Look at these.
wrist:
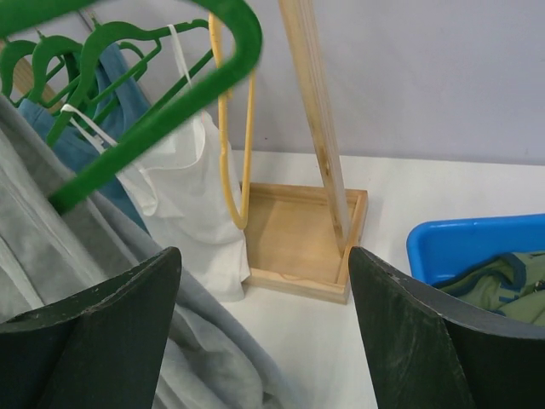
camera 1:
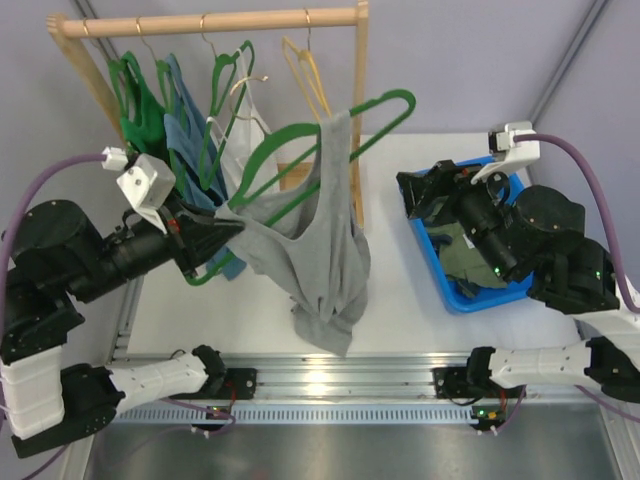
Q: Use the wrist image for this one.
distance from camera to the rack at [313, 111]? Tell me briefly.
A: The rack at [313, 111] sits about 40.5 centimeters away.
